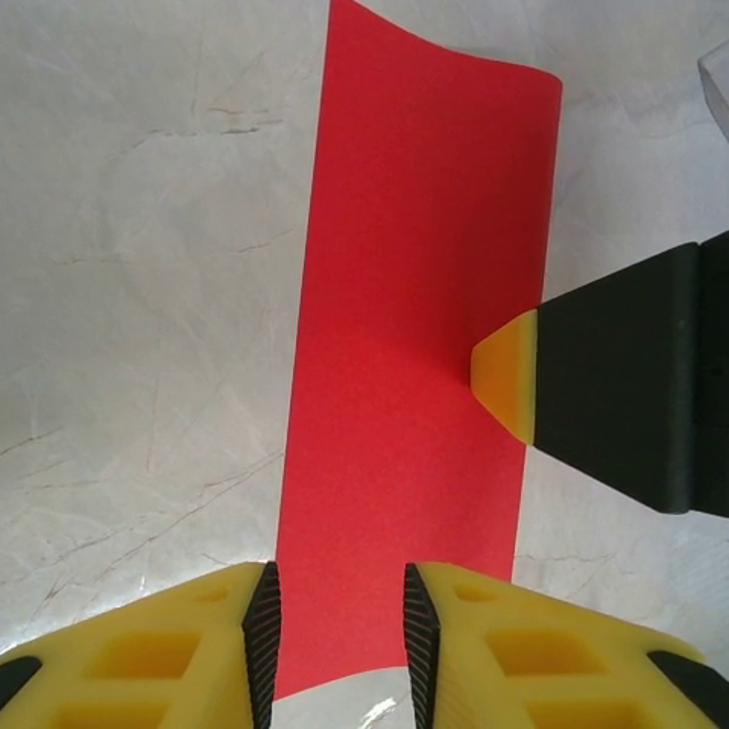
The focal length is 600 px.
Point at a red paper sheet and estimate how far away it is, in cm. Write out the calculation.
Pixel: (438, 137)
Edges: (384, 665), (446, 50)
Apparent size = sqrt((446 - 384)^2 + (665 - 50)^2) = 618 px
Physical size ≈ 19.3 cm
Depth = focal length * physical size / apparent size = 600 * 19.3 / 618 = 18.7 cm
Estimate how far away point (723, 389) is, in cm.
13.0
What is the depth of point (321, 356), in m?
0.162
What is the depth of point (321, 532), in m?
0.167
